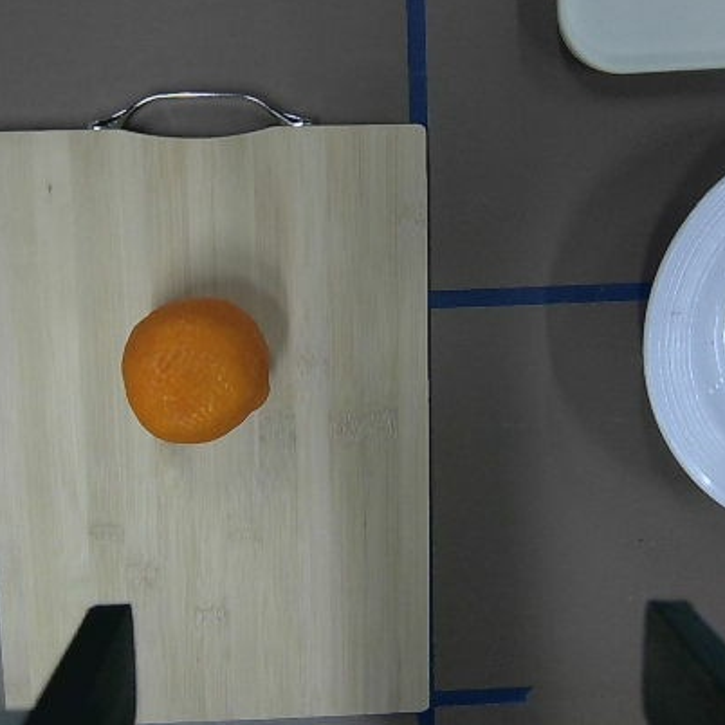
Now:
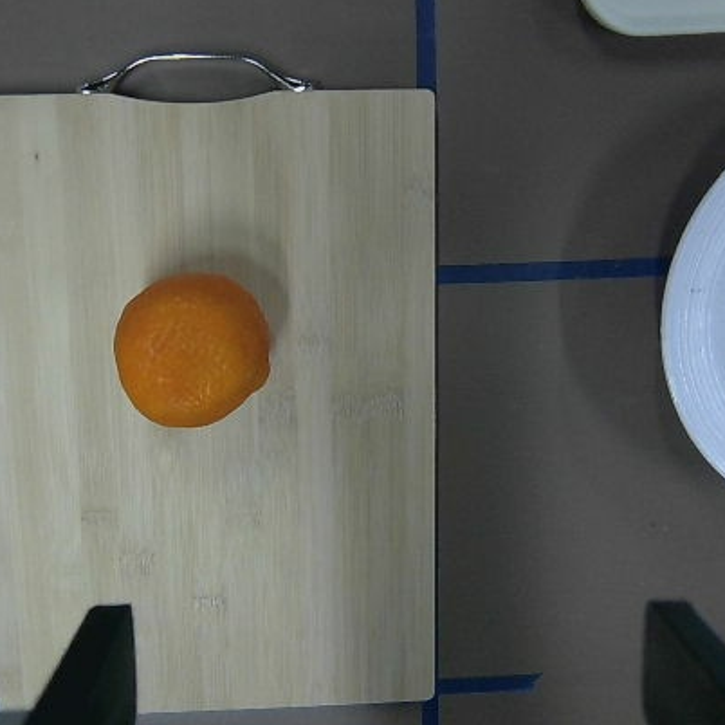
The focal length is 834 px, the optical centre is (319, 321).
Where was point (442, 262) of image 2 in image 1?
[434, 287]
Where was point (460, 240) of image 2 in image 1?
[451, 267]
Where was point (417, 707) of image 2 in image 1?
[413, 719]
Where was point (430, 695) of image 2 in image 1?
[425, 706]
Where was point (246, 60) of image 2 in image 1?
[247, 98]
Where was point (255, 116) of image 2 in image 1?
[256, 149]
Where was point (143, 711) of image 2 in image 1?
[145, 721]
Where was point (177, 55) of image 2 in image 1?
[182, 93]
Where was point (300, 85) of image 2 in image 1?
[298, 121]
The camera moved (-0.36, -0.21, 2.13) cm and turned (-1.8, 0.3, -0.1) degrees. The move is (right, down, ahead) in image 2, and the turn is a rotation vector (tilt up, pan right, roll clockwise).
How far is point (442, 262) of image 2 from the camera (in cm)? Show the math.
In image 1: (434, 287)
Lens distortion: small
Without the rotation = (434, 287) rotated by (1.8, -0.3, 0.1) degrees = (430, 261)
Shift in x = 430 - 442 = -12 px
Pixels from centre = 430 - 319 = 111 px
Depth = (focal length * move right - pixels from centre * move ahead) / shift = (834 * (-0.36) - 111 * 2.13) / (-12) = (-300.24 - 236.43) / (-12) = -536.67 / (-12) = 44.7 cm
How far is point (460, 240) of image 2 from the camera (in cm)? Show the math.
In image 1: (451, 267)
Lens distortion: small
Without the rotation = (451, 267) rotated by (1.8, -0.3, 0.1) degrees = (447, 241)
Shift in x = 447 - 460 = -13 px
Pixels from centre = 447 - 319 = 128 px
Depth = (focal length * move right - pixels from centre * move ahead) / shift = (834 * (-0.36) - 128 * 2.13) / (-13) = (-300.24 - 272.64) / (-13) = -572.88 / (-13) = 44.1 cm
